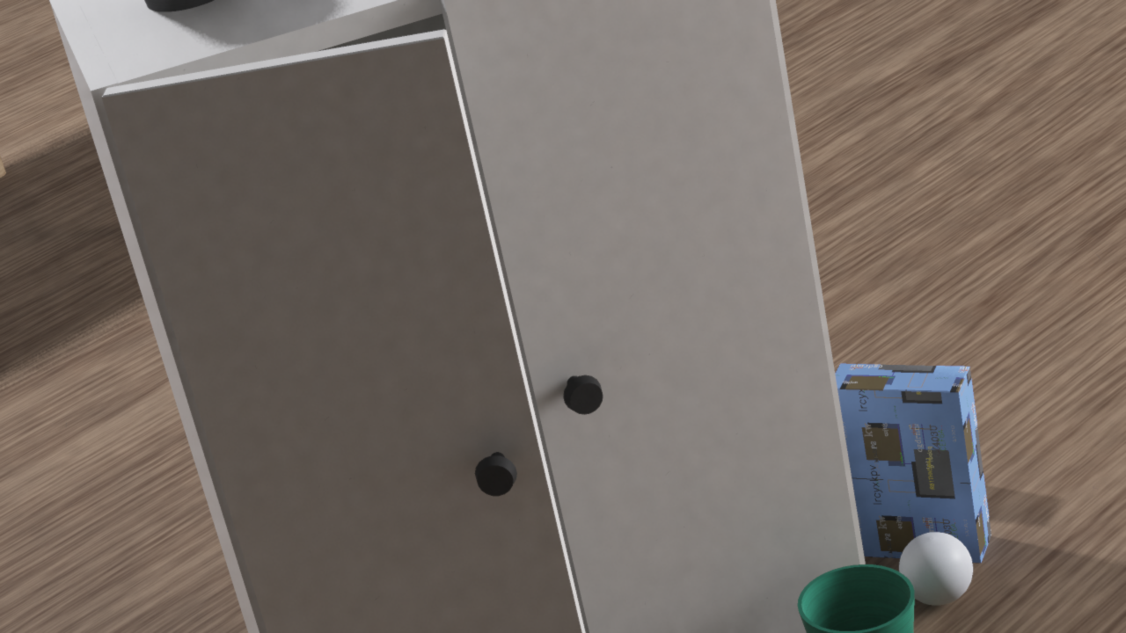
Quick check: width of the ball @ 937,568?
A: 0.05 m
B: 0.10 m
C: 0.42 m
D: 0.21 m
A: 0.05 m
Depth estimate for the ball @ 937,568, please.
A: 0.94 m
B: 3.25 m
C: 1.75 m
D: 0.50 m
C: 1.75 m
